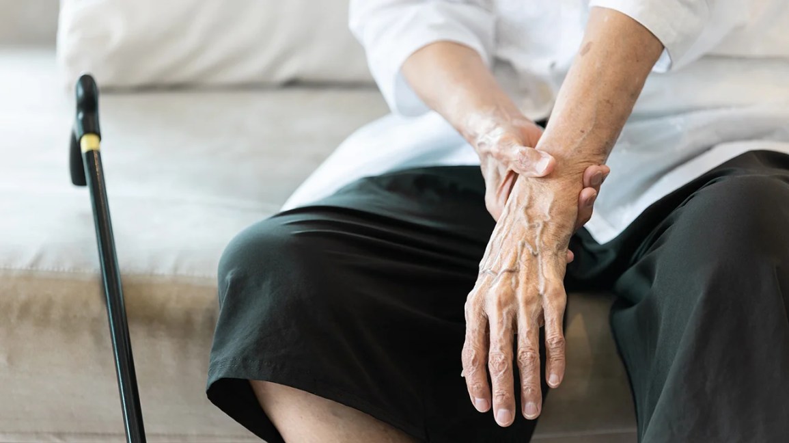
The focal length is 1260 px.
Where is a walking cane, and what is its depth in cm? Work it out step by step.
Pixel: (107, 248)
Opposite edges: (79, 81), (136, 441)
Apparent size = sqrt((136 - 79)^2 + (441 - 81)^2) = 364 px
True size ≈ 36.0 cm
Depth = focal length * true size / apparent size = 1260 * 36.0 / 364 = 124.6 cm
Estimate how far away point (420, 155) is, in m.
1.420
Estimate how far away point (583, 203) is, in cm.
116.6
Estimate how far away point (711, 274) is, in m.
1.044
